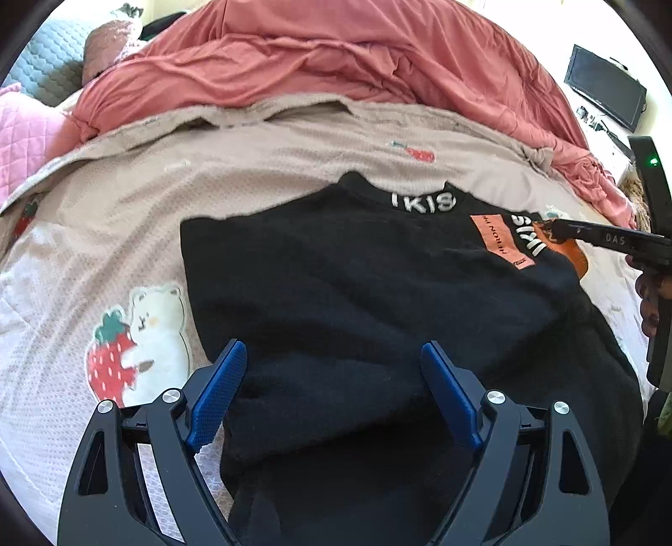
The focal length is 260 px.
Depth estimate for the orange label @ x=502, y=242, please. approx. 20.0 cm
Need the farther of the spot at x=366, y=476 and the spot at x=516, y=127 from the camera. the spot at x=516, y=127
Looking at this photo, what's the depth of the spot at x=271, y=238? approx. 15.6 cm
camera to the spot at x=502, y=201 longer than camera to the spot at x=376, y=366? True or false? true
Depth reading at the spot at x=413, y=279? approx. 15.8 cm
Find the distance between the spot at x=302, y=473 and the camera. approx. 8.9 cm
